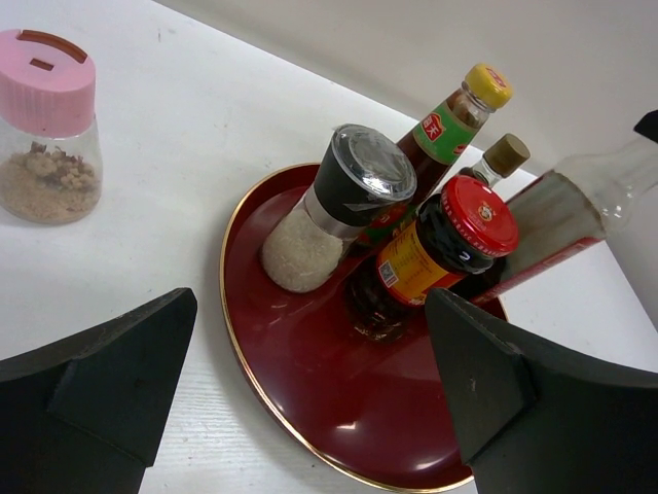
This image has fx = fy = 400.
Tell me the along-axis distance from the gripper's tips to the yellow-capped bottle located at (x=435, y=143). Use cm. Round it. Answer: 17 cm
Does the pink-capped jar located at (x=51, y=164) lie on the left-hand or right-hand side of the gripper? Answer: left
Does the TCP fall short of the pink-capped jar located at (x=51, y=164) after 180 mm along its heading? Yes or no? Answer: no
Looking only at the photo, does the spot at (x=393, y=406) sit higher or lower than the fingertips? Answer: lower
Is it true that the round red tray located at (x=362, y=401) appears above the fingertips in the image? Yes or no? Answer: no
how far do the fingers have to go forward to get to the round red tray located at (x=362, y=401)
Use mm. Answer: 25 mm
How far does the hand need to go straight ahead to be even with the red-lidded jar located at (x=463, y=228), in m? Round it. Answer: 0.09 m
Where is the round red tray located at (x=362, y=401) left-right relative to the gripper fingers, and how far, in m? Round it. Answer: right 0.04 m
